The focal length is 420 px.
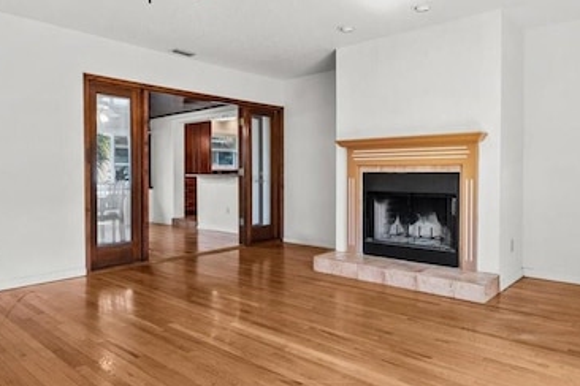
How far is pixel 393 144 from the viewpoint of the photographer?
14.1ft

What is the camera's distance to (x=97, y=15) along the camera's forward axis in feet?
13.4

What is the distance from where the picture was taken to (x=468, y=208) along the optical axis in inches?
153

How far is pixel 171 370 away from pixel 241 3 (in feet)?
9.60

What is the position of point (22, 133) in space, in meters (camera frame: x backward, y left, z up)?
(-4.28, 2.56, 0.58)

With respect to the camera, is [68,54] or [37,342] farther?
[68,54]

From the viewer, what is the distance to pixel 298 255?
18.6ft

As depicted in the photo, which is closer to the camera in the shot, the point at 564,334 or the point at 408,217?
the point at 564,334

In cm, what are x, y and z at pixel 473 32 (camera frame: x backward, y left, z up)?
(-383, -173, 151)

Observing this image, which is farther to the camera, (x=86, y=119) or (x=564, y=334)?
(x=86, y=119)

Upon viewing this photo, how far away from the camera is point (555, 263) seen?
162 inches

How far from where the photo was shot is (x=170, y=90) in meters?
5.39

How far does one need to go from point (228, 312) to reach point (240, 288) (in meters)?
0.70

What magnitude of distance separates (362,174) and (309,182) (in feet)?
5.95

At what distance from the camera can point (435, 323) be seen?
9.94 feet

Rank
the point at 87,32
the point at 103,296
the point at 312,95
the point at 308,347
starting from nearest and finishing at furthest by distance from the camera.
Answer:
the point at 308,347 → the point at 103,296 → the point at 87,32 → the point at 312,95

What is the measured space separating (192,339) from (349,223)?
8.10ft

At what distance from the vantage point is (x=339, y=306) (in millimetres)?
3491

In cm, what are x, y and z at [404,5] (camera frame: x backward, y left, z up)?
(-364, -103, 166)

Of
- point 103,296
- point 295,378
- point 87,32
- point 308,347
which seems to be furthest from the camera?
point 87,32

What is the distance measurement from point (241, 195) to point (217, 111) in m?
2.29

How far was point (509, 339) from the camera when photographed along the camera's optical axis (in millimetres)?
2701

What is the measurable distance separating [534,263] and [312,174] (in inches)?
128
